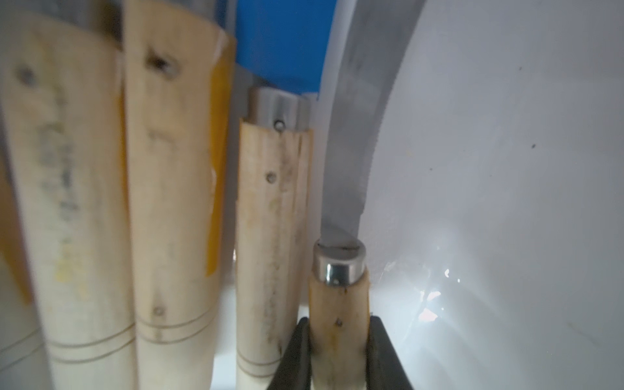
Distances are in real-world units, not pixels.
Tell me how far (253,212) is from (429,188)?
0.072 metres

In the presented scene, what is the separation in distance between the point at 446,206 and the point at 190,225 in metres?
0.100

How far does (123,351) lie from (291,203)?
0.252 feet

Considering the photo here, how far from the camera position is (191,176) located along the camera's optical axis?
62 millimetres

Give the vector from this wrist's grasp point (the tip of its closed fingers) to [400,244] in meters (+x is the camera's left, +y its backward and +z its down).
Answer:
(-0.035, -0.009, -0.032)

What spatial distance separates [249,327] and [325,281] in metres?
0.031

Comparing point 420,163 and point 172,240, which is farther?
point 420,163

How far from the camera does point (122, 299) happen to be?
0.231ft

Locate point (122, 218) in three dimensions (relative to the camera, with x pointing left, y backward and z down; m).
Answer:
(0.059, -0.063, 0.004)

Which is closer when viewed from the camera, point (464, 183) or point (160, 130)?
point (160, 130)

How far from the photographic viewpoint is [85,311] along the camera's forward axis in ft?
0.213

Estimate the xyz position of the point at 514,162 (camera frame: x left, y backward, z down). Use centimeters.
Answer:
(-7.9, -9.1, -1.6)

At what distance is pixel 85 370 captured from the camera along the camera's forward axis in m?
0.071

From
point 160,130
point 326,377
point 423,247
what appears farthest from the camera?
point 423,247

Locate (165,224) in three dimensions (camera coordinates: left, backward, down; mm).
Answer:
(46, -62, 6)

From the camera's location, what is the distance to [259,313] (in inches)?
2.96

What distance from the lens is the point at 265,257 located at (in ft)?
0.237

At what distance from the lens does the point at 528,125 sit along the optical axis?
87 millimetres

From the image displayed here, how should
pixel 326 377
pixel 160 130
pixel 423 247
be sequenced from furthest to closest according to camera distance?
pixel 423 247 → pixel 326 377 → pixel 160 130

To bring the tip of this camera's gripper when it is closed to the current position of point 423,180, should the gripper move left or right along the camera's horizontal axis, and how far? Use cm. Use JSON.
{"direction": "right", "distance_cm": 4.0}

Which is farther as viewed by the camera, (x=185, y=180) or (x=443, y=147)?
(x=443, y=147)

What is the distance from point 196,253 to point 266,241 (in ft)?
0.073

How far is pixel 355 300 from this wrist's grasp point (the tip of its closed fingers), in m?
0.028

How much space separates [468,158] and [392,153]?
0.033 metres

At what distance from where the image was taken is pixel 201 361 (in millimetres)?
82

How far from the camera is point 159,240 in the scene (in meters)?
0.063
